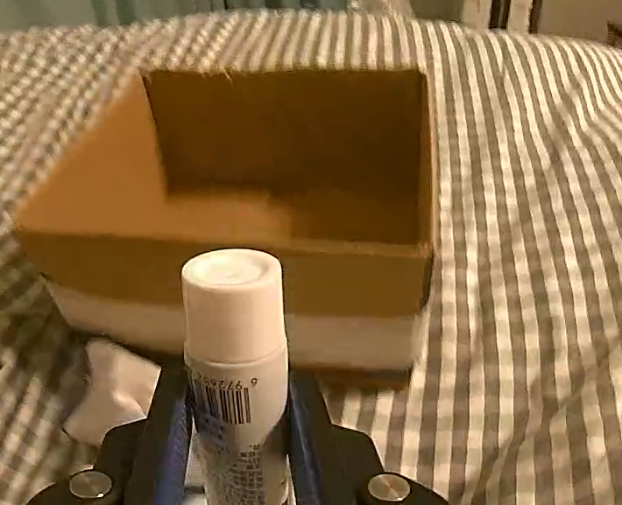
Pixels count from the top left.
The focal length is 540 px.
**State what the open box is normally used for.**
Holding or storing things

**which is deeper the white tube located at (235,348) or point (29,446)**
point (29,446)

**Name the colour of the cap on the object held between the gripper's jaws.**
The cap is white.

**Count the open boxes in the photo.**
There is one open box.

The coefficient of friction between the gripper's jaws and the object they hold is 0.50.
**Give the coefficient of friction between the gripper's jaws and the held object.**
0.50

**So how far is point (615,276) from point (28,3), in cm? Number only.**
134.4

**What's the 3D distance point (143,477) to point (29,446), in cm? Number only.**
25.5

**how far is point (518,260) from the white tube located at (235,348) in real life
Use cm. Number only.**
31.0

